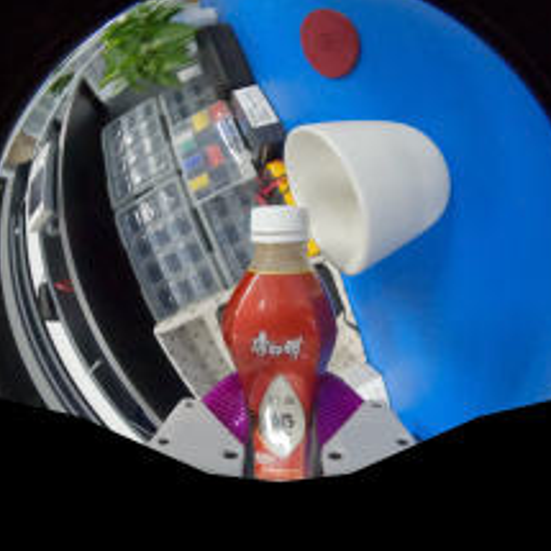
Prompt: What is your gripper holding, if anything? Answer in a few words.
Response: A bottle with a red label

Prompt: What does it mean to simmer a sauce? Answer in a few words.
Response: Cook it just below boiling

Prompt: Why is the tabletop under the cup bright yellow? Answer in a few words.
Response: It isn't yellow; it's blue.

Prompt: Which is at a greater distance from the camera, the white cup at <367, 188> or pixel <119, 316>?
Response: It would be pixel <119, 316>.

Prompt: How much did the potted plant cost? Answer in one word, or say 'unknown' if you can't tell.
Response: Unknown

